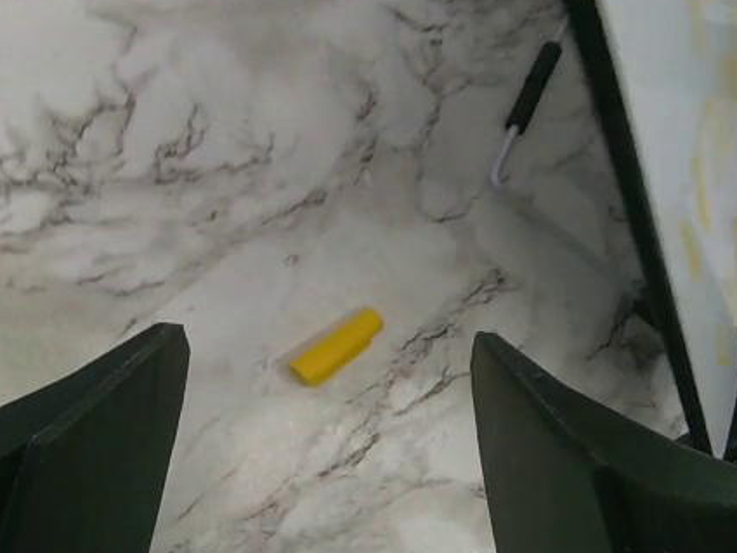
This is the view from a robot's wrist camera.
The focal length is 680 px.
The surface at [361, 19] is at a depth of 12 in.
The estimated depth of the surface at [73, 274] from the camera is 9 in.
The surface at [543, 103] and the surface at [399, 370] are 6 in apart.
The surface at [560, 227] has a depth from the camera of 13 in.
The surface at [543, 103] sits 14 in from the camera.
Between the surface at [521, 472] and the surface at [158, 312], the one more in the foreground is the surface at [521, 472].
